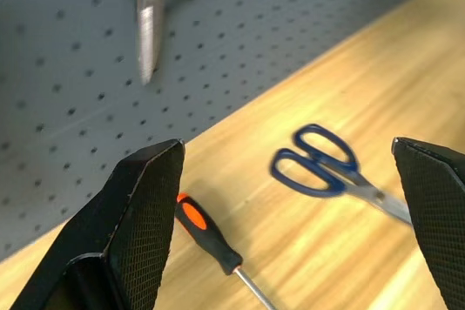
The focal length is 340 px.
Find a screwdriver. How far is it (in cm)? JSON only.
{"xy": [207, 232], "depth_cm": 29.3}
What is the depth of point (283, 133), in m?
0.382
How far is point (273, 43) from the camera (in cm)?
38.7
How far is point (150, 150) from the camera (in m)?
0.091
